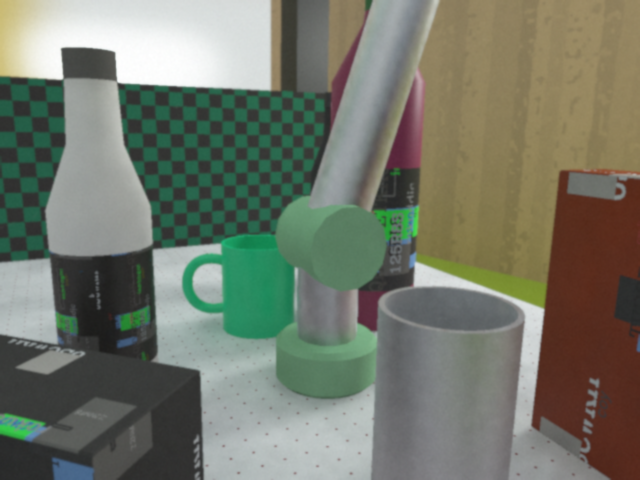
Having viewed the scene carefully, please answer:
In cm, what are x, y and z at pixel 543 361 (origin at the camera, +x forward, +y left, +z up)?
(32.7, -14.1, -7.6)

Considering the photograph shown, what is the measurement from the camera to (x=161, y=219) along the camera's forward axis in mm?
812

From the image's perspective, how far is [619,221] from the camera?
27.3 cm

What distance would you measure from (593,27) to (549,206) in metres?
1.09

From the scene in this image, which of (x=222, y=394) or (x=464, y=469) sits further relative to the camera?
(x=222, y=394)

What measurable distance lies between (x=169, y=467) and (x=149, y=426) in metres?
0.03

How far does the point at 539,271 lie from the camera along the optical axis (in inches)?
137.91

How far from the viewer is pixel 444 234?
159.09 inches

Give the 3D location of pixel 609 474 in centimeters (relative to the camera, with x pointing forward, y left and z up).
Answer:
(28.9, -16.1, -13.1)

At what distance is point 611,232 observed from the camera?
10.95 inches

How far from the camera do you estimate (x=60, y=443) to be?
18.2cm

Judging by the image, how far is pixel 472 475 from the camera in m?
0.23

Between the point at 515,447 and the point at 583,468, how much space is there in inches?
1.47

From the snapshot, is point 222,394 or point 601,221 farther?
point 222,394

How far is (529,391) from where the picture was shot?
387 mm

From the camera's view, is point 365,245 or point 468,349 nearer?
point 468,349

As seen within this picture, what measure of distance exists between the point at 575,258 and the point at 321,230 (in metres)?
0.15
